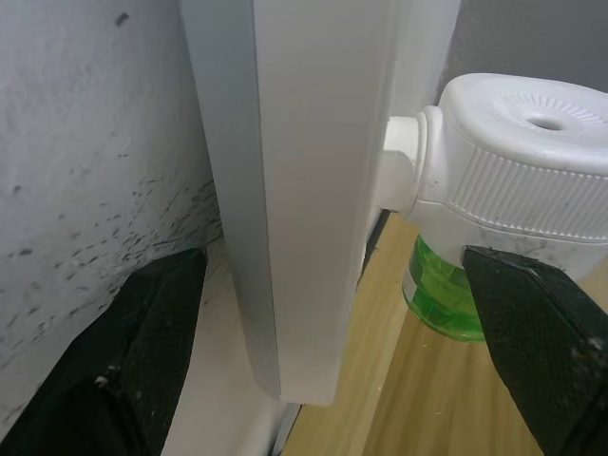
The 3D distance between the point at 554,321 and the point at 439,422 comes to 26.5 cm.
The point at 235,237 has a depth from the camera of 8.4 cm.
In this image, the depth of the point at 142,20 is roughly 6.7 cm.
The camera's distance to the point at 326,361 is greater than its distance to the point at 170,136 by 3.3 cm.
The point at 261,340 lies at roughly 10.9 cm from the camera.
Seen from the camera, the point at 554,321 lies at a depth of 6.5 cm.
